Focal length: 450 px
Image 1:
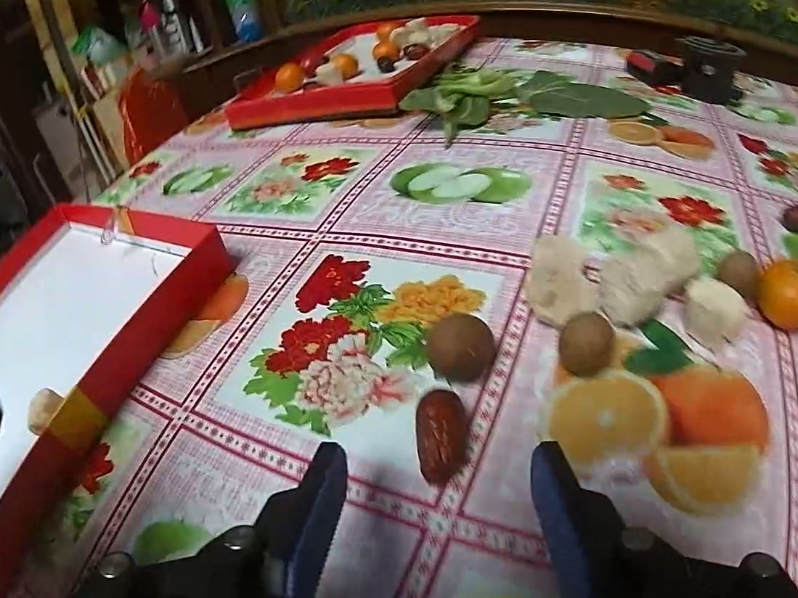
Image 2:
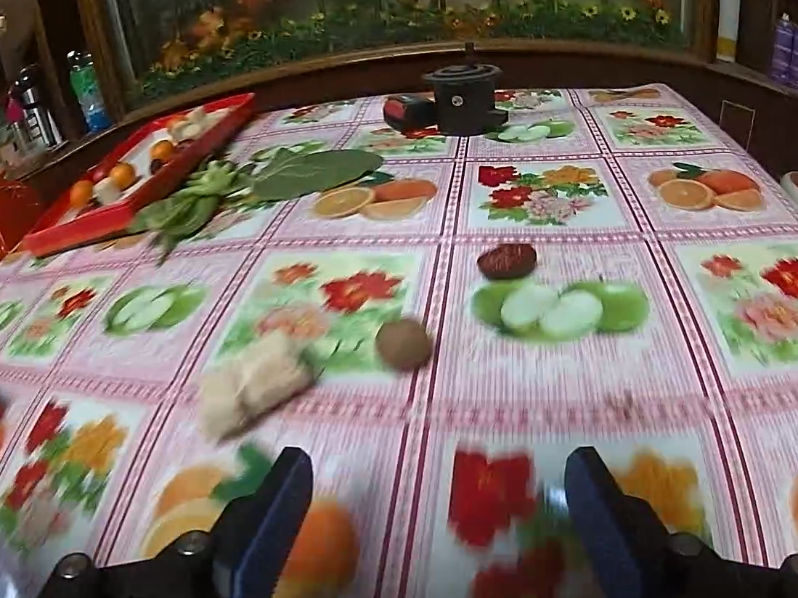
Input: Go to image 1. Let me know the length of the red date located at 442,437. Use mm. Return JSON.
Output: {"estimate_mm": 32}
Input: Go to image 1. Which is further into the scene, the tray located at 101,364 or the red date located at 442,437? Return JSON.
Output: {"estimate": "tray"}
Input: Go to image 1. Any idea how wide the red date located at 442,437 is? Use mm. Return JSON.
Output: {"estimate_mm": 17}
